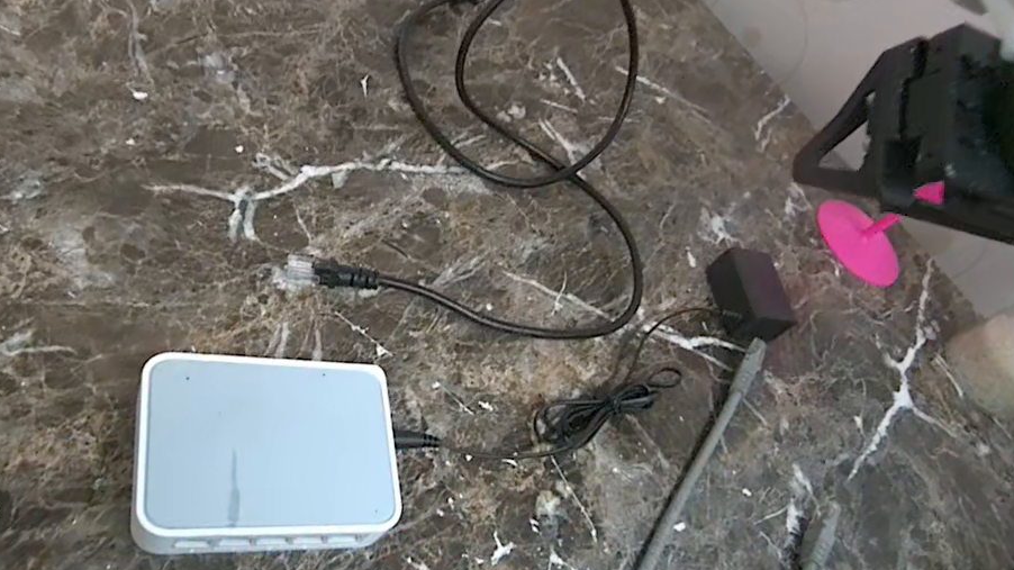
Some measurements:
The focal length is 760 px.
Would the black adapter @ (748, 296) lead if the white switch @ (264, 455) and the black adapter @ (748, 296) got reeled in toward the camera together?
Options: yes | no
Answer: no
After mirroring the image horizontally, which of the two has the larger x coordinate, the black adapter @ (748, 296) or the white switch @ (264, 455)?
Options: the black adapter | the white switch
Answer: the white switch
